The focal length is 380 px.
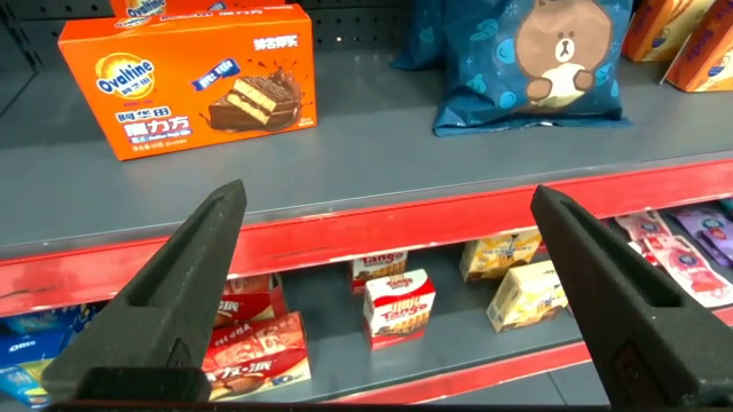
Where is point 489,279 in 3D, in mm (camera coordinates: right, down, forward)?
(251, 154, 755)

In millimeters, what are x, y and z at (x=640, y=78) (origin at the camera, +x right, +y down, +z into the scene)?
(348, -157, 471)

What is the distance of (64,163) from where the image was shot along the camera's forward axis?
12.62 inches

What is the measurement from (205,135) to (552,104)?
322mm

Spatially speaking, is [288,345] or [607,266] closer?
[607,266]

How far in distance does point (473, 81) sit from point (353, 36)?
23.1cm

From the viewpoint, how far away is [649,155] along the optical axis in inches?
13.72

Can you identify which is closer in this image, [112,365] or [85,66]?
[112,365]

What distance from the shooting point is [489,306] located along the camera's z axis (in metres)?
0.692

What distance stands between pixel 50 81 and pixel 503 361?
2.493 ft

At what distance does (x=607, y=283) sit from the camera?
84 millimetres

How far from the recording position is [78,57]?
261 millimetres

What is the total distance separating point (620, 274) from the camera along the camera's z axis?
0.083 m

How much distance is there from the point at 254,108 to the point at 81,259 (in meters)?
0.181

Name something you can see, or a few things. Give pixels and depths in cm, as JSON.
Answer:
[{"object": "bear-print bag", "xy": [533, 57], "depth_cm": 33.1}, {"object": "orange box", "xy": [202, 79], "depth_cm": 30.8}]

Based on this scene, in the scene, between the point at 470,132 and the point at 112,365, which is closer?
the point at 112,365

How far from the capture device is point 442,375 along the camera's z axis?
2.074 feet

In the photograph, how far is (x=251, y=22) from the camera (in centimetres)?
29.6
